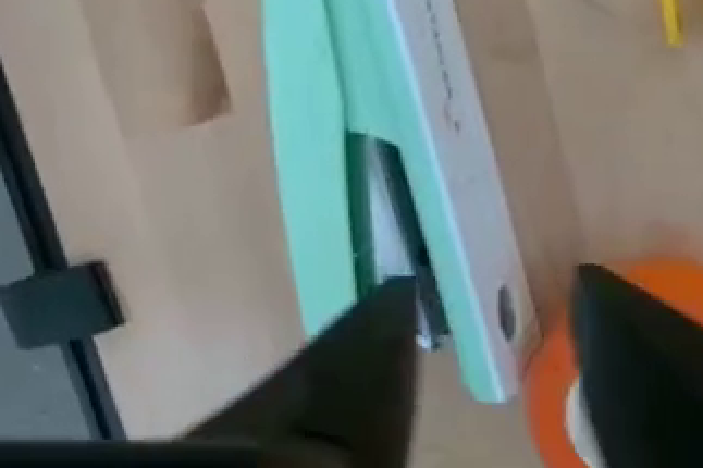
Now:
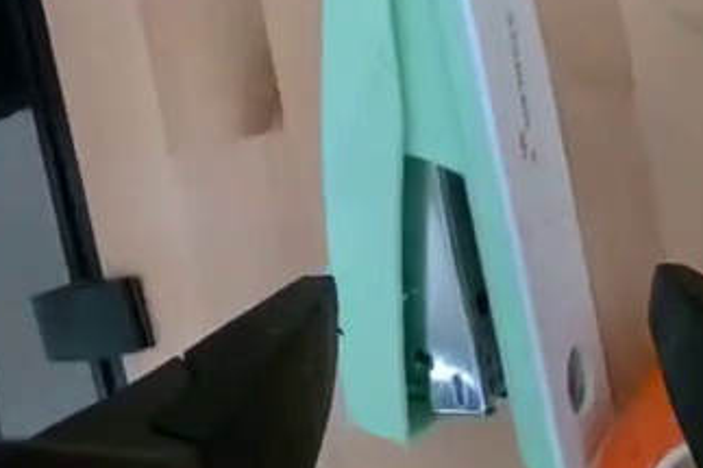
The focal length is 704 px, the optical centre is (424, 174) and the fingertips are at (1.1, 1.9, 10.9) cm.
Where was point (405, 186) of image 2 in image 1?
[348, 159]
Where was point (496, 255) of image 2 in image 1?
[431, 213]
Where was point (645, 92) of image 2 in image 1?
[550, 63]
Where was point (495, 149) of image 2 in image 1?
[423, 121]
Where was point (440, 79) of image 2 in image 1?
[372, 63]
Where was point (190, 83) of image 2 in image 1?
[138, 75]
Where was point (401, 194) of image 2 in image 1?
[345, 166]
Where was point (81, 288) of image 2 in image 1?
[48, 277]
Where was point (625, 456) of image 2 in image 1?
[551, 369]
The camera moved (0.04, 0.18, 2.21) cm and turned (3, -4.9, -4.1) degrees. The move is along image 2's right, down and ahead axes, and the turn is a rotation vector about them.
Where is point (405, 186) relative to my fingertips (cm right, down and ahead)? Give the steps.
Same point in image 1: (348, 159)
Lens distortion: small
With the camera's turn undone = (348, 159) rotated by (-3, 4.9, 4.1) degrees = (408, 193)
Parallax in y = 193 - 186 = 7 px, too small to triangulate
Estimated depth ≈ 14.6 cm
Right of the camera = (x - centre x) * depth / focal length = (405 - 424) * 14.6 / 704 = -0.4 cm
Down from the camera = (y - centre y) * depth / focal length = (186 - 174) * 14.6 / 704 = 0.2 cm
Offset = (right, down, depth) - fingertips = (-0.4, 0.2, 14.6) - (1.1, 1.9, 10.9) = (-1.5, -1.7, 3.7) cm
Between the fingers? no
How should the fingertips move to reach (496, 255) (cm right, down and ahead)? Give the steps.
Same point in image 1: (431, 213)
Lens distortion: small, but the parallax is too slight for a reliable depth
Estimated depth ≈ 13.3 cm
Right of the camera = (x - centre x) * depth / focal length = (496 - 424) * 13.3 / 704 = 1.4 cm
Down from the camera = (y - centre y) * depth / focal length = (255 - 174) * 13.3 / 704 = 1.5 cm
Offset = (right, down, depth) - fingertips = (1.4, 1.5, 13.3) - (1.1, 1.9, 10.9) = (0.3, -0.4, 2.4) cm
Between the fingers? no
